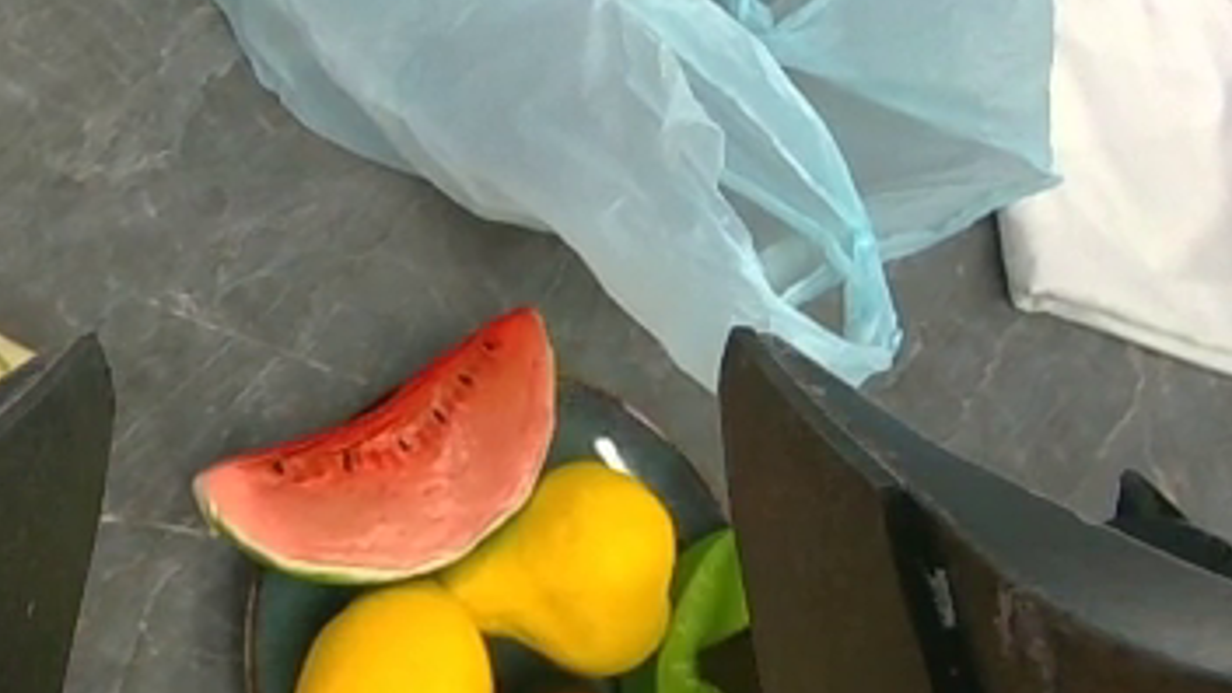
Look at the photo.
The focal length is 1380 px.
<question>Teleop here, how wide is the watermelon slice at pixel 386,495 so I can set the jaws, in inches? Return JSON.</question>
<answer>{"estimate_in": 2.3}</answer>
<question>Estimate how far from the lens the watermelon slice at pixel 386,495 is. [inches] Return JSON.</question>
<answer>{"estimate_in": 19.2}</answer>
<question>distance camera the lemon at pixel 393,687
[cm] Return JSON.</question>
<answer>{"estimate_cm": 45.6}</answer>
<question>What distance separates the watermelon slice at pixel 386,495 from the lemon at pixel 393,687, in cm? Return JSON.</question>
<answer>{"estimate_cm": 6.6}</answer>
